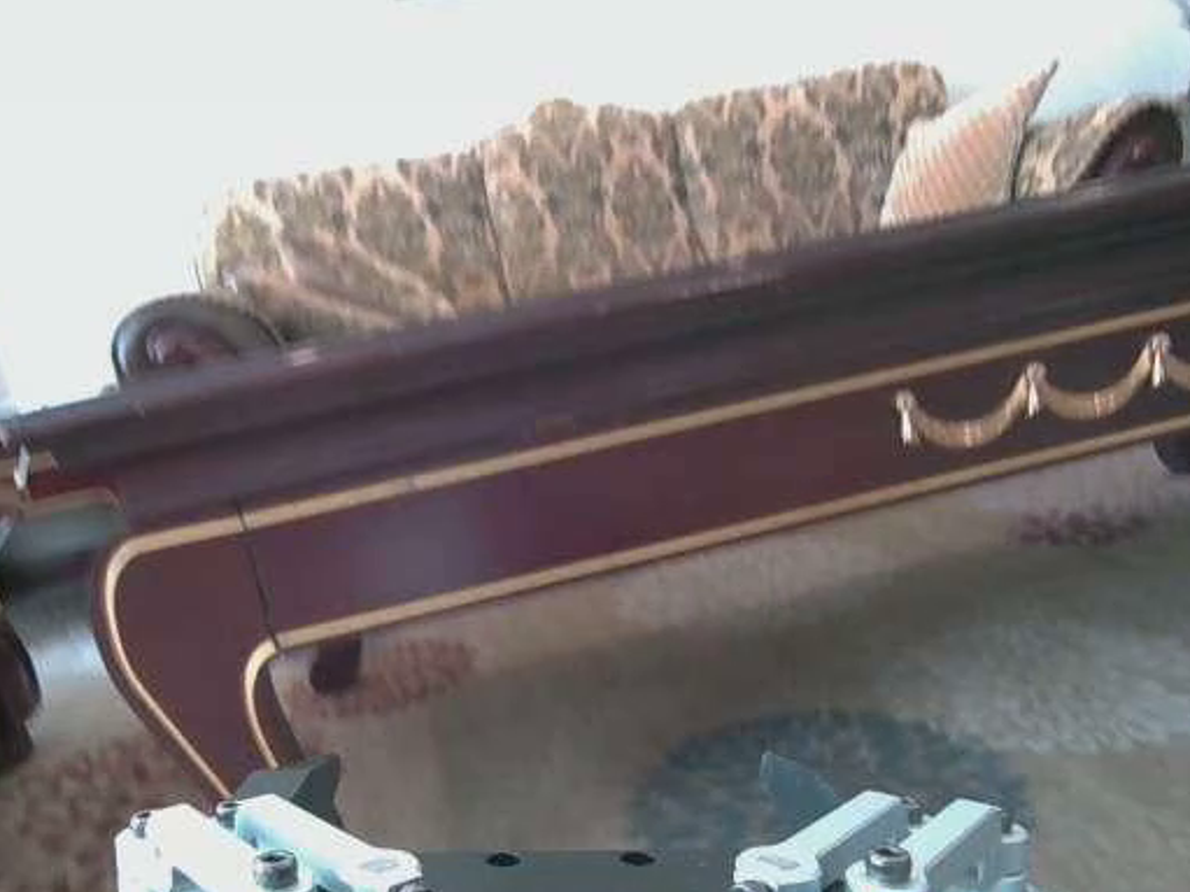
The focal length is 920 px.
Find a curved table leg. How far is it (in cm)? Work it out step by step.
Pixel: (180, 618)
Edges: (117, 683), (272, 638)
Size in pixels = √((272 - 117)² + (683 - 638)²) = 161 px
Actual size ≈ 11.5 cm
Distance from the camera = focal length × actual size / size in pixels = 920 × 11.5 / 161 = 65.7 cm
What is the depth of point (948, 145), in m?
2.184
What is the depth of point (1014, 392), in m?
0.712
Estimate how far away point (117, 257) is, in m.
2.532
